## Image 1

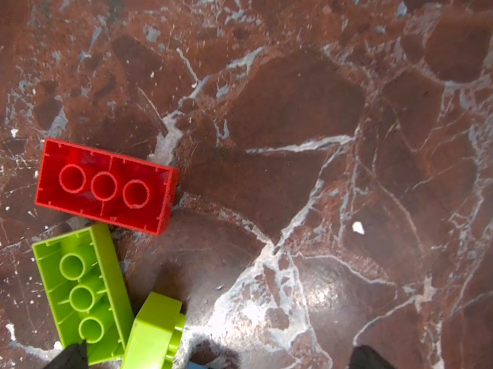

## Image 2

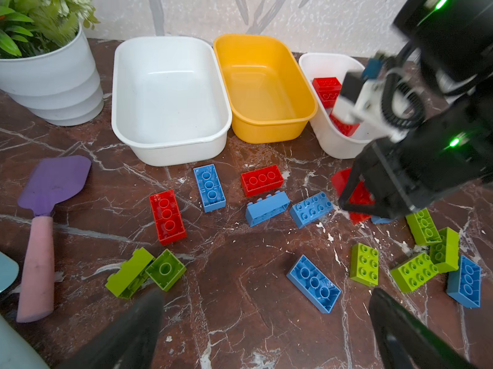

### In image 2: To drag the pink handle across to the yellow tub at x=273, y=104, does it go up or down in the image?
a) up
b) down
a

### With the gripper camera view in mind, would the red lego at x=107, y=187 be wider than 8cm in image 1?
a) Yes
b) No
b

